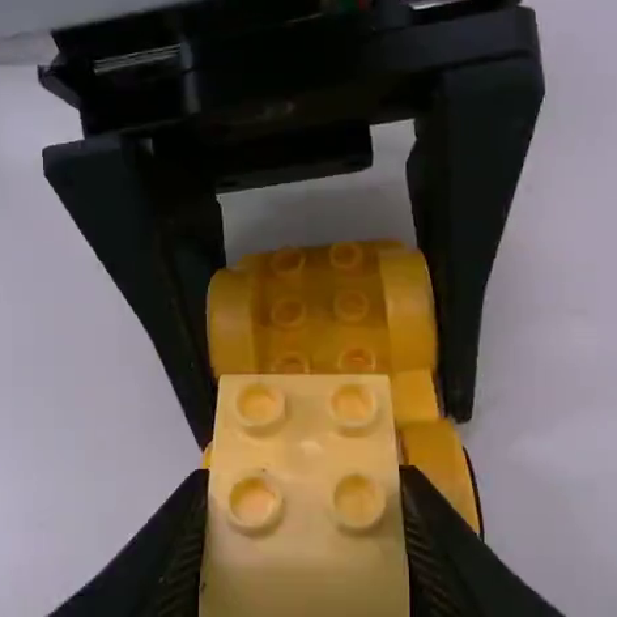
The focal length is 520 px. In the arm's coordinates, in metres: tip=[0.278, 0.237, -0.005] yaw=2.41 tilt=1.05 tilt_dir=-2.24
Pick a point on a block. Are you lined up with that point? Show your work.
Block: at (306, 518)
Spot straight below the gripper: (309, 497)
Error right in the image ≈ 0.000 m
Error up in the image ≈ -0.006 m
Image right, in the arm's axes = (cos(yaw), sin(yaw)) = (cos(2.41), sin(2.41)) = (-0.744, 0.668)
Image up, in the arm's axes = (-sin(yaw), cos(yaw)) = (-0.668, -0.744)
Move = error right × image right + error up × image up = 0.000 × (-0.744, 0.668) + (-0.006) × (-0.668, -0.744) = (0.004, 0.004) m
Target = tip + move = (0.278, 0.237) + (0.004, 0.004) = (0.282, 0.241) m
Length of the move = √(0.004² + 0.004²) = 0.006 m
Lined up (within 0.02 m)? 0.006 < 0.02, so yes
